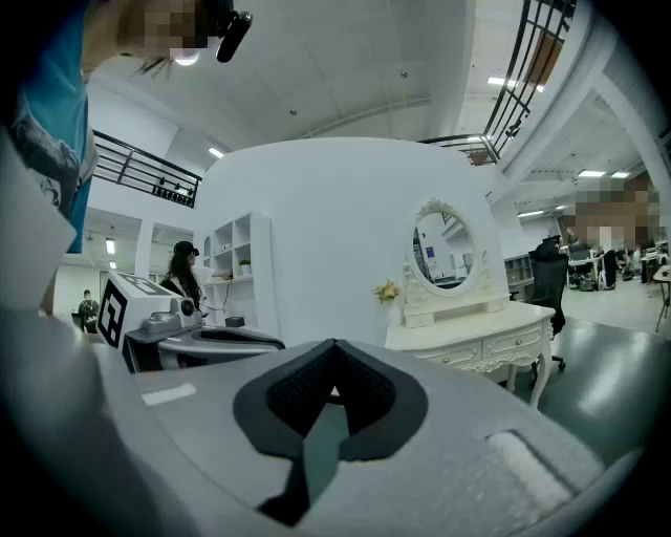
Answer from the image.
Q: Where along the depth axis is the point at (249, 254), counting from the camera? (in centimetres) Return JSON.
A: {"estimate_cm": 138.7}
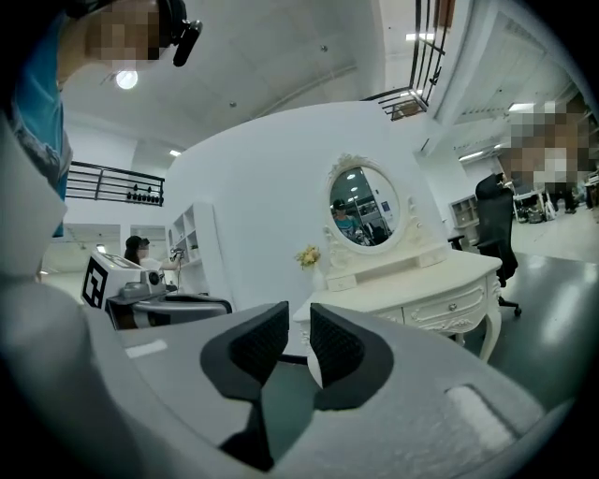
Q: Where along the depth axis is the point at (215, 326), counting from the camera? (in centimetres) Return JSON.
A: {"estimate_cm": 6.1}
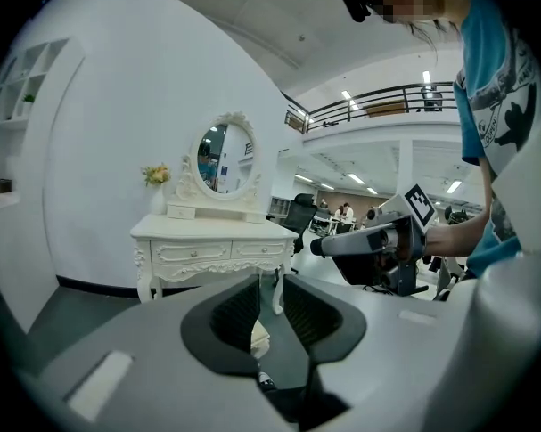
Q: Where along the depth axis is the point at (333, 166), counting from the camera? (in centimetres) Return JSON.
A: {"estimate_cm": 412.4}
